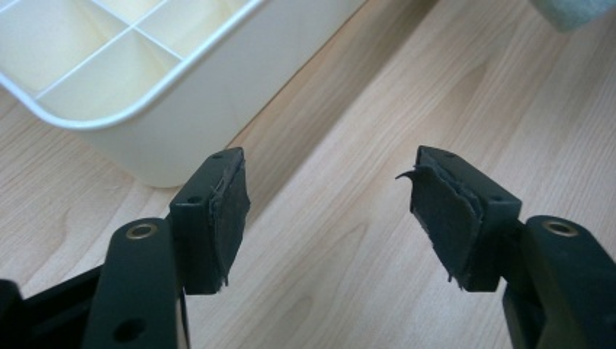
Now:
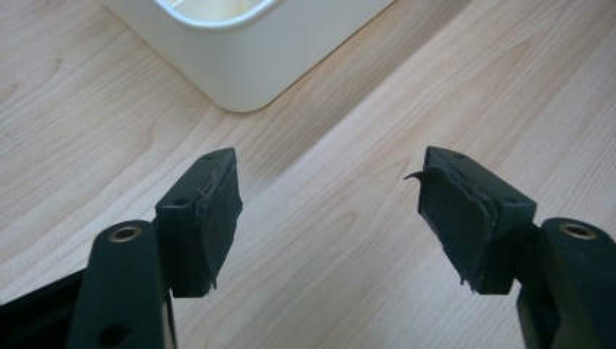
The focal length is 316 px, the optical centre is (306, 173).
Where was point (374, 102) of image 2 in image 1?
[323, 155]
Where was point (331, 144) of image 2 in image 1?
[279, 213]
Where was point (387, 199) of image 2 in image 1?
[346, 275]
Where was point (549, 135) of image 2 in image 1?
[518, 173]
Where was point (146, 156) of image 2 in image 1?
[59, 254]
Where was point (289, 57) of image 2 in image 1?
[215, 123]
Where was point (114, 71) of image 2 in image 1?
[16, 148]
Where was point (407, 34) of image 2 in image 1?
[355, 67]
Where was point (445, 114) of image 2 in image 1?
[403, 160]
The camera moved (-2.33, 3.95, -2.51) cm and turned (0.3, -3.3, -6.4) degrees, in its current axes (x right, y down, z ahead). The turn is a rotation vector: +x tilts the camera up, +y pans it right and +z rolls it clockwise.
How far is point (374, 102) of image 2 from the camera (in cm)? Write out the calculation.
In image 1: (323, 155)
Lens distortion: small
Corrected for the turn = (323, 155) rotated by (-0.3, 3.3, 6.4) degrees = (343, 160)
Disparity in y = 160 − 102 = 58 px
Pixels from centre = 160 − 173 = -13 px
Depth = (focal length × move down − pixels from centre × move ahead) ÷ disparity = (316 × 3.95 − (-13) × (-2.51)) ÷ 58 = (1248.2 − 32.63) ÷ 58 = 1215.57 ÷ 58 = 21.0 cm
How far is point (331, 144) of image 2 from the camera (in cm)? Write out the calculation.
In image 1: (279, 213)
Lens distortion: small
Corrected for the turn = (279, 213) rotated by (-0.3, 3.3, 6.4) degrees = (293, 212)
Disparity in y = 212 − 144 = 68 px
Pixels from centre = 212 − 173 = 39 px
Depth = (focal length × move down − pixels from centre × move ahead) ÷ disparity = (316 × 3.95 − 39 × (-2.51)) ÷ 68 = (1248.2 − (-97.89)) ÷ 68 = 1346.09 ÷ 68 = 19.8 cm
